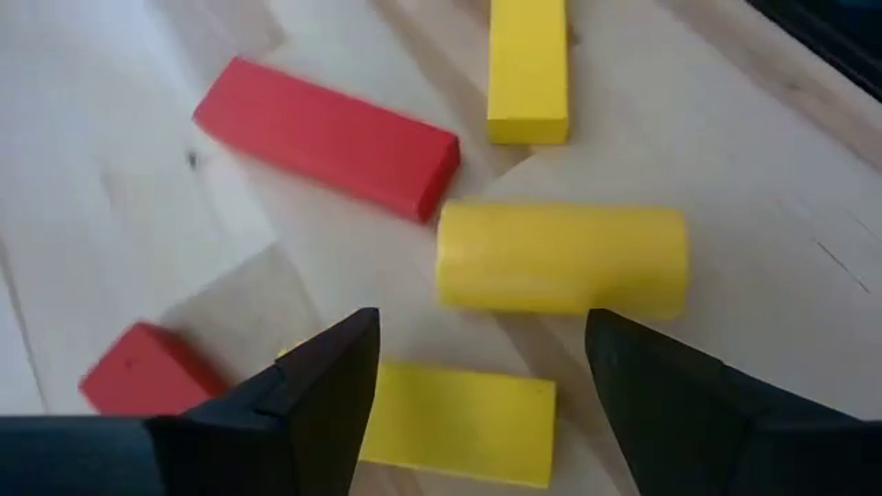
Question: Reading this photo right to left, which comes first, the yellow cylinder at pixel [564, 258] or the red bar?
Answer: The yellow cylinder

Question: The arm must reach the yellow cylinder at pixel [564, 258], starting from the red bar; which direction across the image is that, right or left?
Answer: Right

